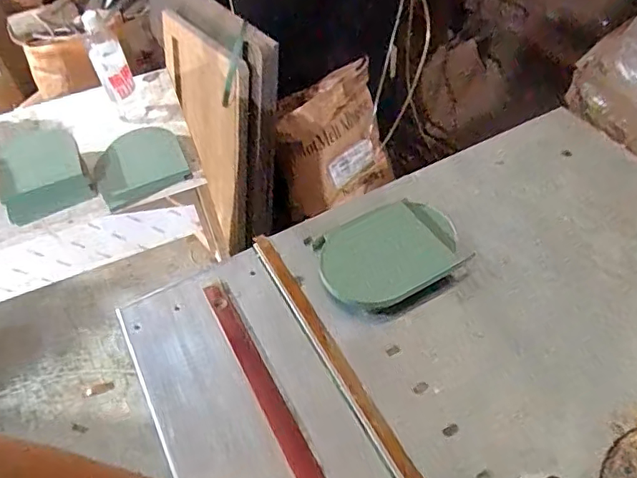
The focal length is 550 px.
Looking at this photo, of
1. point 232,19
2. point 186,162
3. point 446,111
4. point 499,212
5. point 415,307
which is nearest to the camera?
point 415,307

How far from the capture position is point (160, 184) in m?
1.050

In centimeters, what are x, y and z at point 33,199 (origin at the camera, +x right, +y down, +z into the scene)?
(-53.3, -7.4, 102.6)

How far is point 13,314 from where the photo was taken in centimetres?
180.7

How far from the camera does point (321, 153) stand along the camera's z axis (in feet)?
5.488

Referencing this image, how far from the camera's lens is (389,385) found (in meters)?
0.687

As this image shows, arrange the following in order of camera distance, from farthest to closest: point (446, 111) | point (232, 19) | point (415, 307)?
point (446, 111) > point (232, 19) > point (415, 307)

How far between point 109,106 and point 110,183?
25.2 cm

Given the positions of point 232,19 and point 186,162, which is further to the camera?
point 232,19

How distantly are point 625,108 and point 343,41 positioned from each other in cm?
83.2

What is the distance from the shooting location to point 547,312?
0.738 metres

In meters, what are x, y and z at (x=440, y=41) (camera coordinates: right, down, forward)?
(0.526, -0.852, 2.368)

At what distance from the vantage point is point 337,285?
0.771m

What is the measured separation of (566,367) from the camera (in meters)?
0.686

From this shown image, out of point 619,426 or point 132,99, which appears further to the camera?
point 132,99

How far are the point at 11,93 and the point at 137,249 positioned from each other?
1.252 metres

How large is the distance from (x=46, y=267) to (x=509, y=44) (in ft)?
6.740

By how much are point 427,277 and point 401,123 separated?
1.058m

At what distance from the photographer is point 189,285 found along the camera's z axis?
2.683ft

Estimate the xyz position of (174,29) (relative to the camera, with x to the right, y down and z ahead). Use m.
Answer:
(-0.422, -0.612, 1.608)

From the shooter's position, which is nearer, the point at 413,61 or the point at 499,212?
the point at 499,212

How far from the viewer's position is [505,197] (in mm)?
879

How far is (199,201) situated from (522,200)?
0.781 meters
